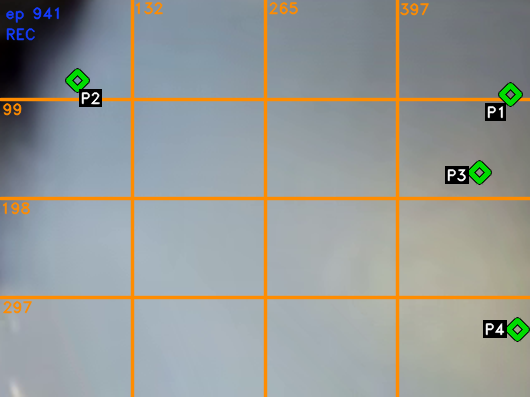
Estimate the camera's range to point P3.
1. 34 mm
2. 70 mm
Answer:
1. 34 mm
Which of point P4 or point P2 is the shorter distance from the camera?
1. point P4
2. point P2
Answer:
1. point P4
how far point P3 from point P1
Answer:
5 mm
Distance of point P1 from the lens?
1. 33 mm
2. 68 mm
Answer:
1. 33 mm
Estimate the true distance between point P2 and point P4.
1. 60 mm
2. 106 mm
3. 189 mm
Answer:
1. 60 mm
